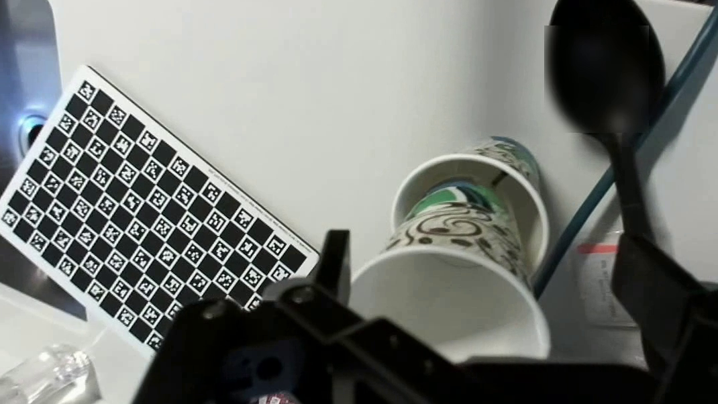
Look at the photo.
| nearest to cam (the black spoon near (601, 81)|the surface at (355, 45)) | The black spoon near (601, 81). |
| the checkered board near (151, 211) vs the surface at (455, 12) closest | The surface at (455, 12). |
| more distant of the surface at (326, 92) / the sink near (4, 34) | The sink near (4, 34). |
| which farther the surface at (365, 180) or the surface at (494, 154) | The surface at (365, 180). |
